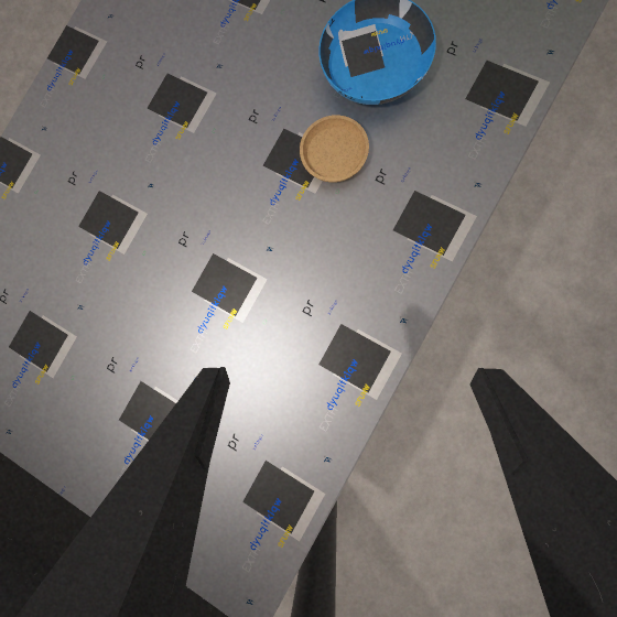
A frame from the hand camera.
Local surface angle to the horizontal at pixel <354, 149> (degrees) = 1
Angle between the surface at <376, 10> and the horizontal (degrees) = 55
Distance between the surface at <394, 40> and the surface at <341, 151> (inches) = 5
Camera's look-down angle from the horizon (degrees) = 83
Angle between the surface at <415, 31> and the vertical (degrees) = 39
